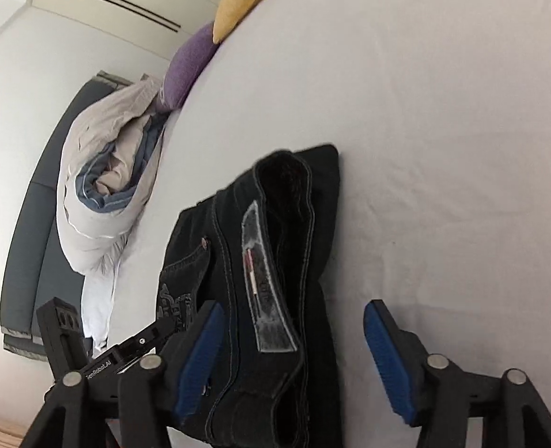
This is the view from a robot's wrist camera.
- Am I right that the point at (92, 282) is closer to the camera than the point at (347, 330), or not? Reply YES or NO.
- NO
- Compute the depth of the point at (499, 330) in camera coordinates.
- About 9.7 cm.
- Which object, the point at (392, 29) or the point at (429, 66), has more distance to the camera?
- Looks like the point at (392, 29).
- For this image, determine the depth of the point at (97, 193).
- About 76.3 cm.
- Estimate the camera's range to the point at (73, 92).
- It's roughly 150.3 cm from the lens.
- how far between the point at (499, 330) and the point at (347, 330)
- 9.1 cm
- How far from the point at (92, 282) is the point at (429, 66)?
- Looks like 136.0 cm.
